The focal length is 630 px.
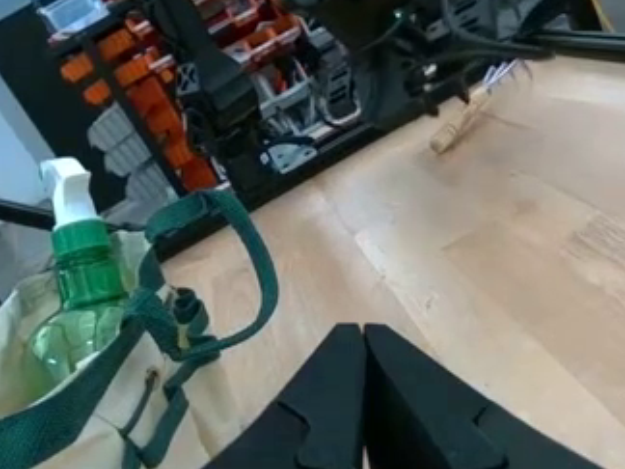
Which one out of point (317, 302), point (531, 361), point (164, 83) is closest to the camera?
point (531, 361)

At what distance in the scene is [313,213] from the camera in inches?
25.71

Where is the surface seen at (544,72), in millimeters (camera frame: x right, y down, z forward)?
(249, -174, 669)

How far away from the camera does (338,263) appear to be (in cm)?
53.0

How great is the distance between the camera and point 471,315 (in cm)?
38.1

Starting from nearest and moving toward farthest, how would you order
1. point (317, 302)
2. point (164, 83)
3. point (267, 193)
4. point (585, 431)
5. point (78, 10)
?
1. point (585, 431)
2. point (317, 302)
3. point (267, 193)
4. point (164, 83)
5. point (78, 10)

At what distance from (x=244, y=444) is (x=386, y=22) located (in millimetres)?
500

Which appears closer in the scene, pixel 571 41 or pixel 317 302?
pixel 317 302

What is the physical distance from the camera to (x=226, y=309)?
55.9cm

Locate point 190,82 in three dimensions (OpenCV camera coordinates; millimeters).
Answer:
(-137, -170, 689)

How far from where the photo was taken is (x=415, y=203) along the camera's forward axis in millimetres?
555

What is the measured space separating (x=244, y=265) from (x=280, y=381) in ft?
0.741

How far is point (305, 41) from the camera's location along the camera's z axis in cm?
248.3

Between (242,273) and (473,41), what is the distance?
299 millimetres

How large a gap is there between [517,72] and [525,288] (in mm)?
415

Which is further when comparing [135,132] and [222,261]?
[135,132]

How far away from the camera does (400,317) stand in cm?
41.6

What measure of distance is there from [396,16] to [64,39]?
2814mm

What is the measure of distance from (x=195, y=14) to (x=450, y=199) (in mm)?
354

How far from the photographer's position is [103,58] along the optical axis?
2.882 meters

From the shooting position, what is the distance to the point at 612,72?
1.912 ft

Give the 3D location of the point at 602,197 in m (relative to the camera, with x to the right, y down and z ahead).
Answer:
(0.195, -0.024, 0.420)

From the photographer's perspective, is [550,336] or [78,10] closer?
[550,336]
